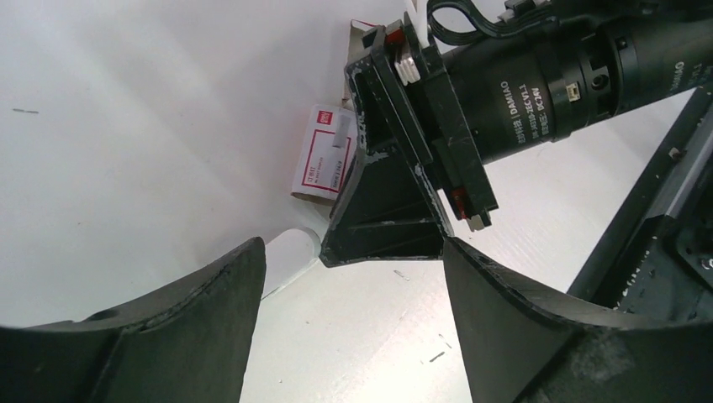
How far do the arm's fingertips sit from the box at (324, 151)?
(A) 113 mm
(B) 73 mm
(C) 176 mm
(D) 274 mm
A
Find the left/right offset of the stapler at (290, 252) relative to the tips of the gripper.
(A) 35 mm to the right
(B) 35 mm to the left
B
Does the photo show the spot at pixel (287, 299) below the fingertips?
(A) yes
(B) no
A
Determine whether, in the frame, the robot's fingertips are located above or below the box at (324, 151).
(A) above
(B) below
B
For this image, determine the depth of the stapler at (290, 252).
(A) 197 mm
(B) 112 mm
A
